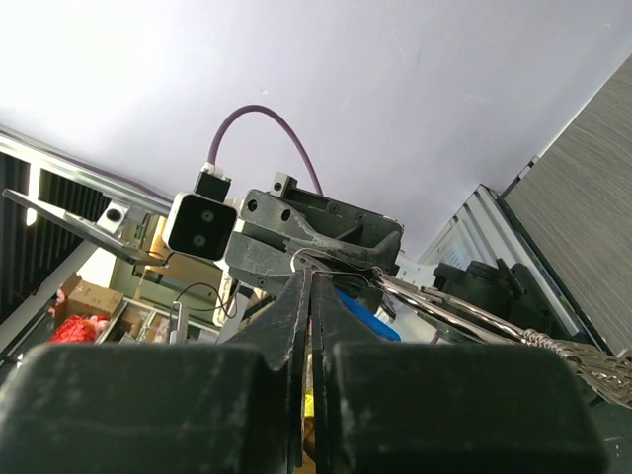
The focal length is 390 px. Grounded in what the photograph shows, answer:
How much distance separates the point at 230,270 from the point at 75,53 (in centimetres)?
54.6

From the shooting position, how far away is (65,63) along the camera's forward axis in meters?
0.595

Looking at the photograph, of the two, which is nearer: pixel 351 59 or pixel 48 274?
pixel 351 59

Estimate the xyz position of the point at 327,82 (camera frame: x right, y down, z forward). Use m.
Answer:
(0.015, -0.239, 0.598)

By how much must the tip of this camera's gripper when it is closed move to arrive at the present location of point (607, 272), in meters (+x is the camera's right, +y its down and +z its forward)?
(0.304, 0.019, 0.247)

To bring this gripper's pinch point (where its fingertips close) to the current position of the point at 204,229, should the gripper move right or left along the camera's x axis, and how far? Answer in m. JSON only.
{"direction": "left", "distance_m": 0.078}

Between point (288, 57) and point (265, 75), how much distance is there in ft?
0.150

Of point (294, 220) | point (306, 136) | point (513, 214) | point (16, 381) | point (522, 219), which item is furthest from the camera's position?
point (306, 136)

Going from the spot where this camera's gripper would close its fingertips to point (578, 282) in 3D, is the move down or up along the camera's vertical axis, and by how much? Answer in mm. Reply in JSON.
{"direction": "down", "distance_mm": 33}

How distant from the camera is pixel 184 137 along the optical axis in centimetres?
66.0

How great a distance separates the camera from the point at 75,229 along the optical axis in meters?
0.611

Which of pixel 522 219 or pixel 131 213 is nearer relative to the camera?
pixel 522 219

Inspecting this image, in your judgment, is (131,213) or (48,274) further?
(48,274)

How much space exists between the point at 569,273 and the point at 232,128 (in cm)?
52.8

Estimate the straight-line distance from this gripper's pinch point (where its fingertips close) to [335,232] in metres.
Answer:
0.090

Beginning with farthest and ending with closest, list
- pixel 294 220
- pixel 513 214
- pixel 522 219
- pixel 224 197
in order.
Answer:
pixel 513 214, pixel 522 219, pixel 224 197, pixel 294 220

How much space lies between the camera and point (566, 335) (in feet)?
1.324

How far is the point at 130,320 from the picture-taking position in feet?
13.336

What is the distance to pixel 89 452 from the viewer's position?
0.029 meters

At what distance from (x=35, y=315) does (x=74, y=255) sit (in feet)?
2.826

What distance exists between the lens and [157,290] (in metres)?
4.501

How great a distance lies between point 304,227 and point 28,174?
380.6cm

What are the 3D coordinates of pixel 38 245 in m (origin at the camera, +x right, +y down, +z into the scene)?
(-2.727, 0.086, 3.732)

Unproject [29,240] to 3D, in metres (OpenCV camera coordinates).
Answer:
(-2.686, 0.036, 3.563)

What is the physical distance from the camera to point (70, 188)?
3620 mm

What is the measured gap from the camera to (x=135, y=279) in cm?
448.9

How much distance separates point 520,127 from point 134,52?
61.6 centimetres
